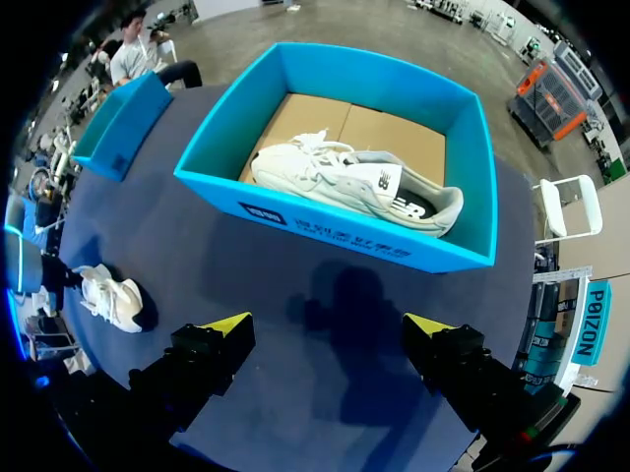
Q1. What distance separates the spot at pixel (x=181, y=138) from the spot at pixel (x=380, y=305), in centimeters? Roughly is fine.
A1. The distance is about 55 centimeters.

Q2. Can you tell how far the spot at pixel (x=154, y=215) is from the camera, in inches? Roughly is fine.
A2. 12 inches from the camera.

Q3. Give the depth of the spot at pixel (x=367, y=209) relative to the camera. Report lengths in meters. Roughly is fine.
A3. Its depth is about 0.22 meters.

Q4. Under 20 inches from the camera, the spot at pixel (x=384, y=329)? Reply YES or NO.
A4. YES.

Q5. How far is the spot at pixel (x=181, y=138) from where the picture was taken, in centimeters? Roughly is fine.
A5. Roughly 35 centimeters from the viewpoint.

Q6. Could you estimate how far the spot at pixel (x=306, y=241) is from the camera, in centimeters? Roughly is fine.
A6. The depth is 31 centimeters.

